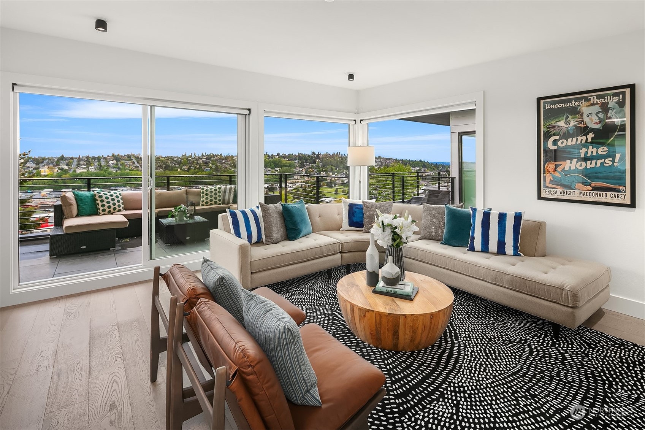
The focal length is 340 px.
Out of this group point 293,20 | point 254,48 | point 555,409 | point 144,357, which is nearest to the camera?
point 555,409

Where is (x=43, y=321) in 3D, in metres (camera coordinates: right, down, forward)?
(-2.46, 0.94, 2.98)

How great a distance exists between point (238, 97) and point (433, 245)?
317 centimetres

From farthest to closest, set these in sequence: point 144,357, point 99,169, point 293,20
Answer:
1. point 99,169
2. point 293,20
3. point 144,357

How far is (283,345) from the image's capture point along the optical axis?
117cm

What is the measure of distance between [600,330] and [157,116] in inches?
196

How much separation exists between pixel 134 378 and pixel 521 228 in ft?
11.8

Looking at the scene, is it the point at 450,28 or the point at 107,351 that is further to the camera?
the point at 450,28

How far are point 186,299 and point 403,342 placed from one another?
1.52 metres

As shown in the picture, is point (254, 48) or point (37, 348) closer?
point (37, 348)

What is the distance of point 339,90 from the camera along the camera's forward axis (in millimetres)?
5559

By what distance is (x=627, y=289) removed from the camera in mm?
3234

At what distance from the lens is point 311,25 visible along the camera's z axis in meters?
3.07

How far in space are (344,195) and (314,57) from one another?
2613mm

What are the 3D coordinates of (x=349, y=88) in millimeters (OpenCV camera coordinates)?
(452, -2091, 5605)

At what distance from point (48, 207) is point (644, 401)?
6.77 m

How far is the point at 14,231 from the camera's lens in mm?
3318

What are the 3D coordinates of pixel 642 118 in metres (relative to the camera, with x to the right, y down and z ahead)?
(2.88, -0.87, 3.05)

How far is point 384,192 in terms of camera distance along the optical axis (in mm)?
5953

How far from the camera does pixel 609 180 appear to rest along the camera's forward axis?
324 centimetres

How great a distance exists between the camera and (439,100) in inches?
181

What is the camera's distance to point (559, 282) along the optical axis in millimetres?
2633

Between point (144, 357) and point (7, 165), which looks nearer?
point (144, 357)
